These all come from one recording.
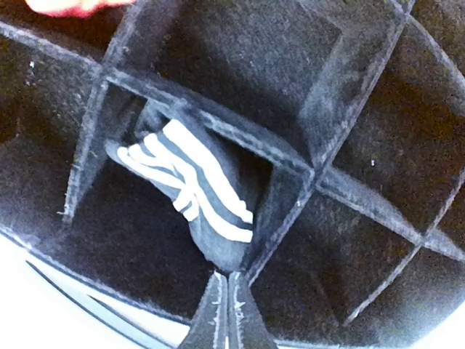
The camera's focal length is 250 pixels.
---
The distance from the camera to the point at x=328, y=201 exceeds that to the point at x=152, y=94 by 79mm.
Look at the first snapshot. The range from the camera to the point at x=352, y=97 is 83mm.
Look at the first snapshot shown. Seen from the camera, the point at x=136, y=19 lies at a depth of 71mm.
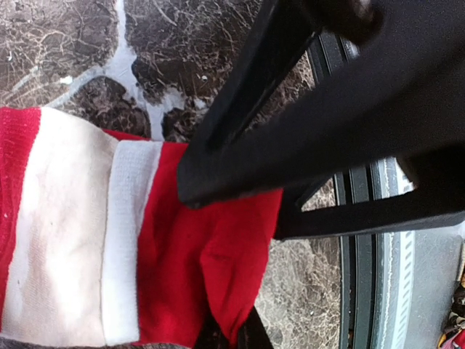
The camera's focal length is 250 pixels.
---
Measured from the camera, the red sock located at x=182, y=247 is 78mm away.
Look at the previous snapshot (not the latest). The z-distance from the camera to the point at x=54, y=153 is 139mm.
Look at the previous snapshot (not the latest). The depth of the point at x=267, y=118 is 136mm.
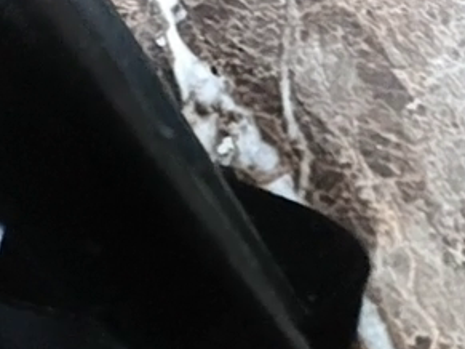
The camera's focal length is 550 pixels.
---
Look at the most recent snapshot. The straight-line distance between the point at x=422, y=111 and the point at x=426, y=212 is 19mm.
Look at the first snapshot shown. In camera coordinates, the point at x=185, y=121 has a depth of 78mm.
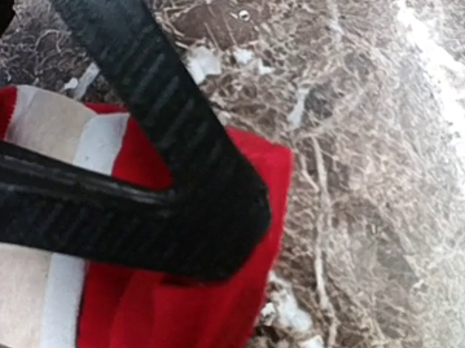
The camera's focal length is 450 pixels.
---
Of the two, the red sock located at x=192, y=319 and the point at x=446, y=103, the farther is the point at x=446, y=103.
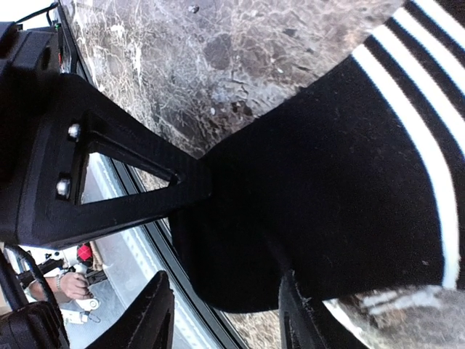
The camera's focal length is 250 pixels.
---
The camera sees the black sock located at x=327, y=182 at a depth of 80mm.
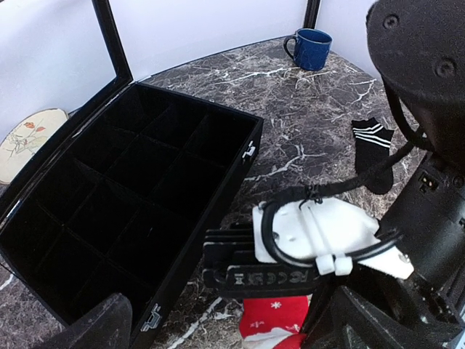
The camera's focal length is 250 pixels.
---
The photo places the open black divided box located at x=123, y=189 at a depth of 300mm.
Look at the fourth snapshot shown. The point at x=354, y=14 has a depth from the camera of 115mm.
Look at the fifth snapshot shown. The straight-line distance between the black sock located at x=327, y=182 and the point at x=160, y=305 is 71mm.
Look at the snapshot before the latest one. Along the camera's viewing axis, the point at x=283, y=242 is 101mm out.
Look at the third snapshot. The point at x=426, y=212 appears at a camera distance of 96mm.
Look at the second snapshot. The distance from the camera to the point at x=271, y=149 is 44mm.
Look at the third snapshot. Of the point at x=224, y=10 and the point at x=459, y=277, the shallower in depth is the point at x=459, y=277.
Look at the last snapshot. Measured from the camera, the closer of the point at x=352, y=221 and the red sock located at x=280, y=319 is the point at x=352, y=221.
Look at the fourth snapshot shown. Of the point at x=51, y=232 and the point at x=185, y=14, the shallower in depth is the point at x=51, y=232.
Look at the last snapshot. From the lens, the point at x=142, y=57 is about 521mm away.
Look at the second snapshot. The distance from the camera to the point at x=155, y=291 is 78mm.
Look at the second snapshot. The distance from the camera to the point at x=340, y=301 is 142mm.
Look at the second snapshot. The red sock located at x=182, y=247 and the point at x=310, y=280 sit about 89mm from each other.
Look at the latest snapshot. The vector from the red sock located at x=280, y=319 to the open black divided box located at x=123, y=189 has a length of 244mm.
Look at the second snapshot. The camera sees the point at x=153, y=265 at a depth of 79mm.
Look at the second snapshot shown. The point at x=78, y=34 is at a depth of 82mm.
